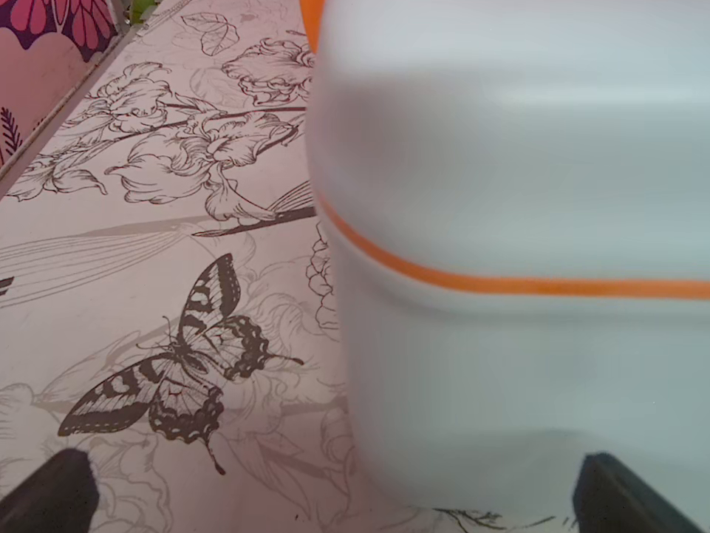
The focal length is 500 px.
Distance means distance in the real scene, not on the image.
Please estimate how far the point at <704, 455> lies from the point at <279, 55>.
30.4 centimetres
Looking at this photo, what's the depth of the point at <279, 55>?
33.2 centimetres
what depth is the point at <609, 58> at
5.9 centimetres
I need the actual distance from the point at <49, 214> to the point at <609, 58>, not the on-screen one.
27.8 centimetres
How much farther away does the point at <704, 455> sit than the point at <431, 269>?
5.0 centimetres
